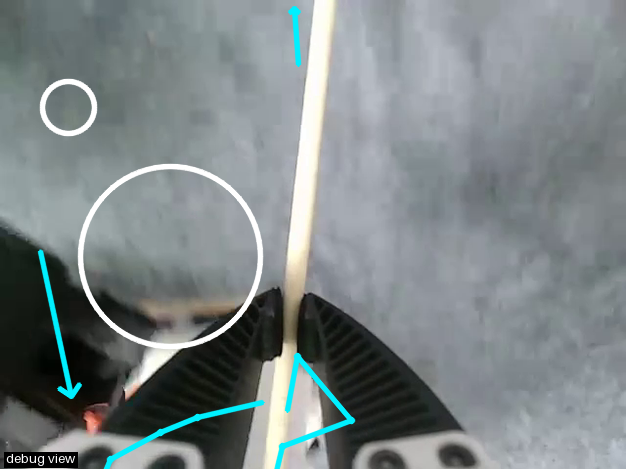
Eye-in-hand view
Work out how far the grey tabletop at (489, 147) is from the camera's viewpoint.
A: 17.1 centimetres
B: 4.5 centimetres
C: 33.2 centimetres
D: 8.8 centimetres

A

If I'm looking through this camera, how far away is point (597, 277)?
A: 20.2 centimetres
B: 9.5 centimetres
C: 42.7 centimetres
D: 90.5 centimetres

A

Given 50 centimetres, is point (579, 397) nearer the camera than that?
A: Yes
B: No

A

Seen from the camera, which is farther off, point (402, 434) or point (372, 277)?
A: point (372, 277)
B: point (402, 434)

A

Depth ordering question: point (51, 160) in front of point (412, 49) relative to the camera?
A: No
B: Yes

A

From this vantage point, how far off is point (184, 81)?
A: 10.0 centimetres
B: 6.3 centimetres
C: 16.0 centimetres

C

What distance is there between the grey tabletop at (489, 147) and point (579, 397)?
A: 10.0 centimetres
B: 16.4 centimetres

B

